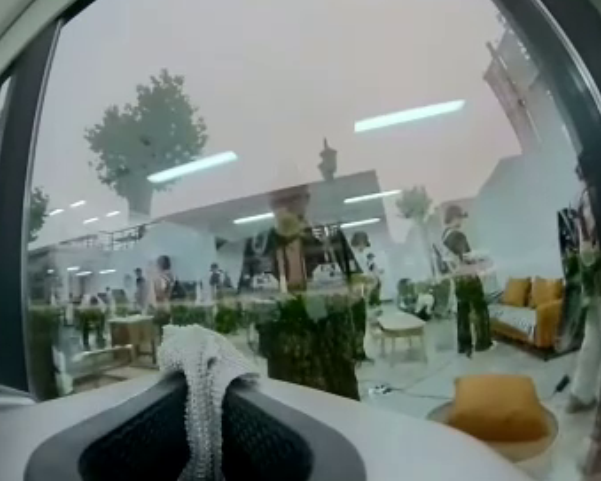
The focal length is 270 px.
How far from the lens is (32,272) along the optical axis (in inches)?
23.31

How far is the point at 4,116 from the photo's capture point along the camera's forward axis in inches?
19.90

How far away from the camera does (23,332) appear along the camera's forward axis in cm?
52.2

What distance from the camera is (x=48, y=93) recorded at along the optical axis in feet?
2.231

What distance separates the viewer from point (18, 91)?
0.547 m

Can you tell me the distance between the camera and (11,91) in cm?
52.2

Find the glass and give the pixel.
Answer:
(357, 102)

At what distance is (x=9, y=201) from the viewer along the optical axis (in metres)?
0.525
